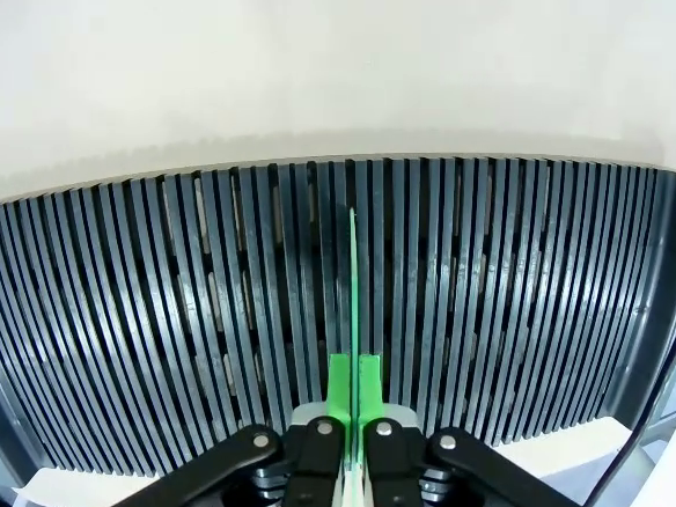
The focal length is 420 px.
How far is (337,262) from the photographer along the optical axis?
0.589 ft

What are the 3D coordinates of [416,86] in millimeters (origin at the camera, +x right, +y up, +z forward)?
(36, 77, 178)

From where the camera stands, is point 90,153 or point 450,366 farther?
point 450,366

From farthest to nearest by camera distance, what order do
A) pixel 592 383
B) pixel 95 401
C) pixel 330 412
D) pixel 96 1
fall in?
pixel 592 383
pixel 95 401
pixel 96 1
pixel 330 412

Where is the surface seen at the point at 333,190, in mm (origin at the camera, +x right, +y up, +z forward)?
(-2, 26, 171)

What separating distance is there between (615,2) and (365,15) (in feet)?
0.496

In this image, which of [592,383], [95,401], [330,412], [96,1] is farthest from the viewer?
[592,383]

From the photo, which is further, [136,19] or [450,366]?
[450,366]

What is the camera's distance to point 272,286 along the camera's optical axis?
7.07 inches

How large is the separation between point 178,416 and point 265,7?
0.207m

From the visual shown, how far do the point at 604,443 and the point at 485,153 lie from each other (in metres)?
0.298

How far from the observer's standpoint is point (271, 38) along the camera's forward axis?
164 mm

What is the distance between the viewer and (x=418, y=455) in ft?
0.310

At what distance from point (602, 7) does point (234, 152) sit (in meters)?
0.216

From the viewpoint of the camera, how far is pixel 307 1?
6.28 inches

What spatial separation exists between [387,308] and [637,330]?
173 millimetres

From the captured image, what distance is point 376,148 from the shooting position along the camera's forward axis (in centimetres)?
18.6

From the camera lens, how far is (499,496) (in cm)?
7.6

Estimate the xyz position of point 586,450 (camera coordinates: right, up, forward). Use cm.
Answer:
(21.9, -17.3, 28.8)

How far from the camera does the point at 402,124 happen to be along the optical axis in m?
0.183

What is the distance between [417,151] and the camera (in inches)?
7.40

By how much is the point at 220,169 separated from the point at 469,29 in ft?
0.433

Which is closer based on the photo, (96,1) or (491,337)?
(96,1)
